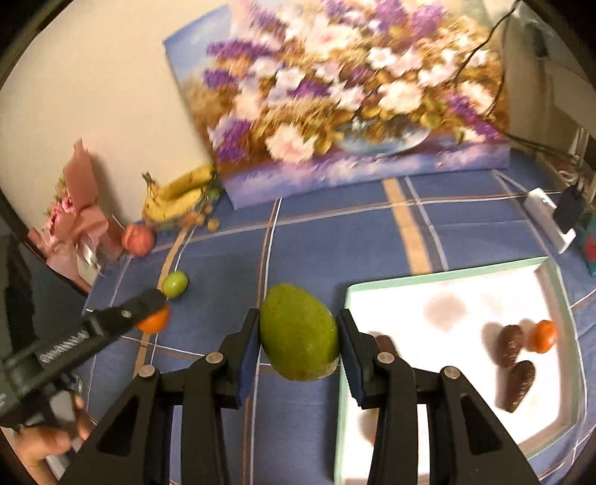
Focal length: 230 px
hey which is further back, the spot at column 437, row 86 or the spot at column 115, row 200
Answer:
spot at column 115, row 200
So how far away from us is the spot at column 429, row 116 in this picture (inches)? A rough figure will do. Number only.
Answer:
11
What's the depth of the spot at column 476, row 257 in this frame (inches)? A rough figure will do. Number only.
Answer:
9
